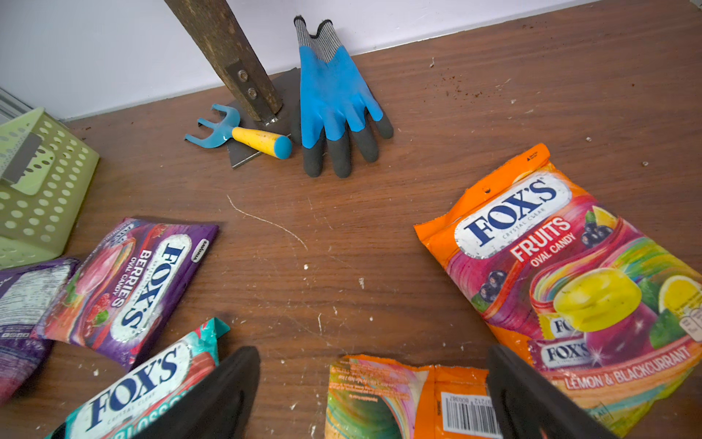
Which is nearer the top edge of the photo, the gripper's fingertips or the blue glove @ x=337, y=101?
the blue glove @ x=337, y=101

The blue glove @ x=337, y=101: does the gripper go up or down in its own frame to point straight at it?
up

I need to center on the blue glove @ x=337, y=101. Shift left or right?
left

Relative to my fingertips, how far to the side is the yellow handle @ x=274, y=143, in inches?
left by 4 inches

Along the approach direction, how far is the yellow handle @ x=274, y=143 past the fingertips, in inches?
9 inches

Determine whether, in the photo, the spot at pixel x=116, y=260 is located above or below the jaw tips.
above

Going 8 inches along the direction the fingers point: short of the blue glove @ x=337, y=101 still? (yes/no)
yes

